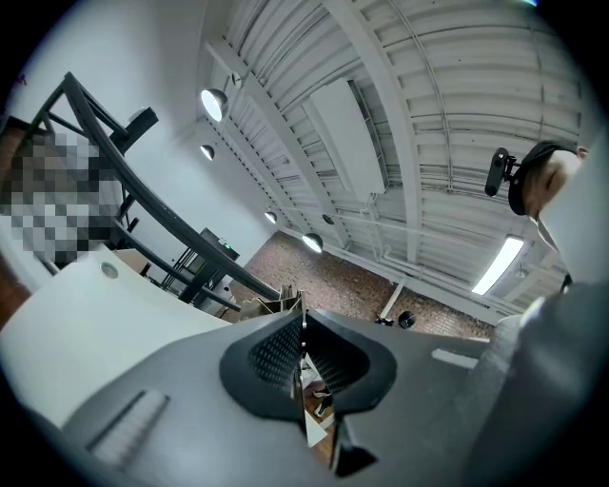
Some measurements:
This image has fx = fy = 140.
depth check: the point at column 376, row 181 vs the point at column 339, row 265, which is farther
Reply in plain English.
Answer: The point at column 339, row 265, it's more distant.
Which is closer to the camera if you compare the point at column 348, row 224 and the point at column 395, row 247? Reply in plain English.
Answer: Looks like the point at column 395, row 247.
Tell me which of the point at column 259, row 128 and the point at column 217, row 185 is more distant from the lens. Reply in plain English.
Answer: The farther one is the point at column 217, row 185.
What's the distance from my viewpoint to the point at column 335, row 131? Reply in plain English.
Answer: Roughly 1.47 meters from the viewpoint.
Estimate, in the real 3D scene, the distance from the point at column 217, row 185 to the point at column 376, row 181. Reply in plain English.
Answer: The distance is about 5.55 meters.
